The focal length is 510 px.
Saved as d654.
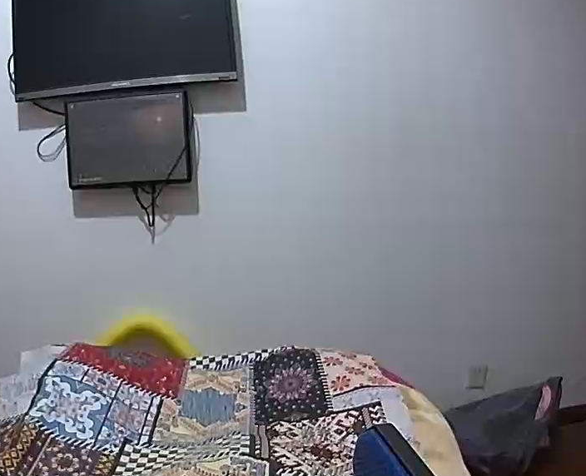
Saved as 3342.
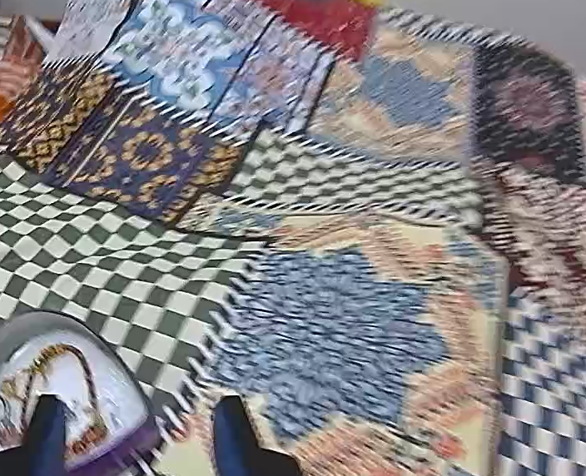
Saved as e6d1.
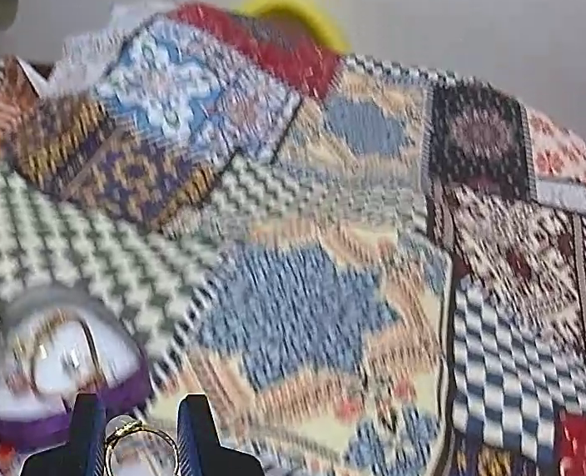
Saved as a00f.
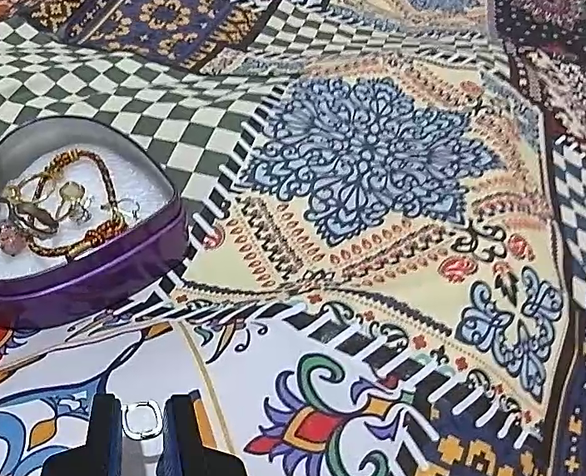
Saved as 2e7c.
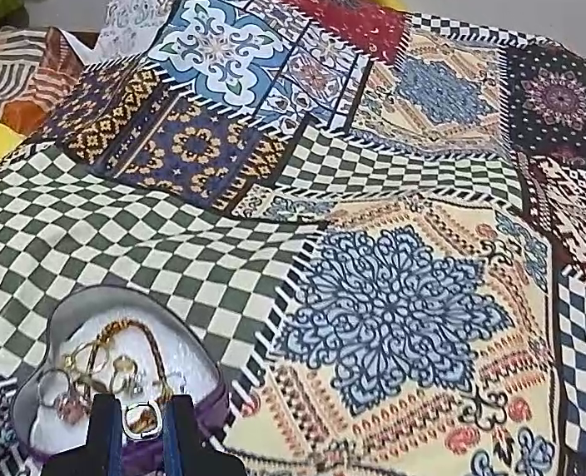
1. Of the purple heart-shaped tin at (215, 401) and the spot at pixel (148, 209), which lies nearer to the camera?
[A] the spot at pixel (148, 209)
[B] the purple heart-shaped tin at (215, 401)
[B]
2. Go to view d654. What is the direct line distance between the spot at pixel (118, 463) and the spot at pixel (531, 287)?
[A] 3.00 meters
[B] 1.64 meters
[B]
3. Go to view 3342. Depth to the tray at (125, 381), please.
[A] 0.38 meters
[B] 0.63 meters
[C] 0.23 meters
[C]
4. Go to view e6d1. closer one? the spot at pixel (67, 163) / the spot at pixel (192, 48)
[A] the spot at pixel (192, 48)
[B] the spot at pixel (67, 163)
[B]
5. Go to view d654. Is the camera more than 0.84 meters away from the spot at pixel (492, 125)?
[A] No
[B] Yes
[B]
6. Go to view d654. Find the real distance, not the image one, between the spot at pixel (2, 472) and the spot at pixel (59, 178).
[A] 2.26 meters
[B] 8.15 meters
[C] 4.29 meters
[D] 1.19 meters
[D]
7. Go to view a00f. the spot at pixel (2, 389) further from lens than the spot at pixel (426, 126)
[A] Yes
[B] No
[B]
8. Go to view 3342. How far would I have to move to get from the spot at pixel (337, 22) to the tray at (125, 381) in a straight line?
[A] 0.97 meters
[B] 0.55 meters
[B]
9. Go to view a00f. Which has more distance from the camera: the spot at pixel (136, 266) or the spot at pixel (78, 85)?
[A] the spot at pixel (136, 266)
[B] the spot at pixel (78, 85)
[B]
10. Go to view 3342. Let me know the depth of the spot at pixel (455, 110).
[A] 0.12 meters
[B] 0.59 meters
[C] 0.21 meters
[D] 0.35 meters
[B]
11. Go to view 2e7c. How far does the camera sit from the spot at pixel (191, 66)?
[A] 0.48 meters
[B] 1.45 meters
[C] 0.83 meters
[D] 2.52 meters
[A]
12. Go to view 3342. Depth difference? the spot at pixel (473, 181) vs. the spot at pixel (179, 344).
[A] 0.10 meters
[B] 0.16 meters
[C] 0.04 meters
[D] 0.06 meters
[B]
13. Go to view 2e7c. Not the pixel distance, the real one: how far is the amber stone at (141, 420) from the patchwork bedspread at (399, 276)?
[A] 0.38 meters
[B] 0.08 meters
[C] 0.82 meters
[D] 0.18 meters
[D]
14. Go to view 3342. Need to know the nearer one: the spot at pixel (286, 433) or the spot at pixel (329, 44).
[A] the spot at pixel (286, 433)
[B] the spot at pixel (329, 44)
[A]
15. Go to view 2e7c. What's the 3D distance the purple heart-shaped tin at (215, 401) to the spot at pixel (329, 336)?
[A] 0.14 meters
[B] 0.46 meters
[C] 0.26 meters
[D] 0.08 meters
[D]
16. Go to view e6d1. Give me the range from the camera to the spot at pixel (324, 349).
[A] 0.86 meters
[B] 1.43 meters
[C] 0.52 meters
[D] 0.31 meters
[D]
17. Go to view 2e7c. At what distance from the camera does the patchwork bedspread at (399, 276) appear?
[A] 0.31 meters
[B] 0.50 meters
[A]
